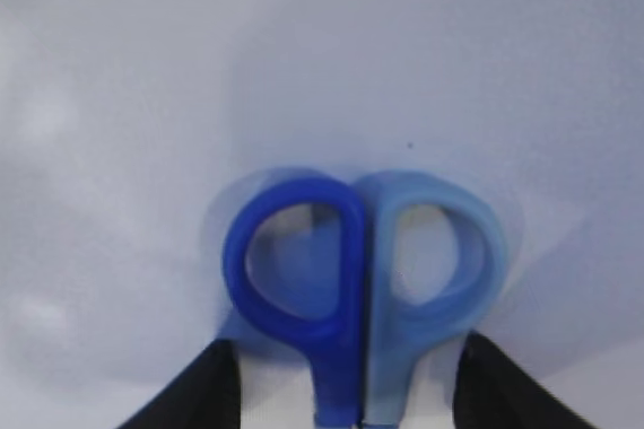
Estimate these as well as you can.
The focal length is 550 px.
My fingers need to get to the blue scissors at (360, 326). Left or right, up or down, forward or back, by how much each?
right 0.003 meters / up 0.011 meters / back 0.007 meters
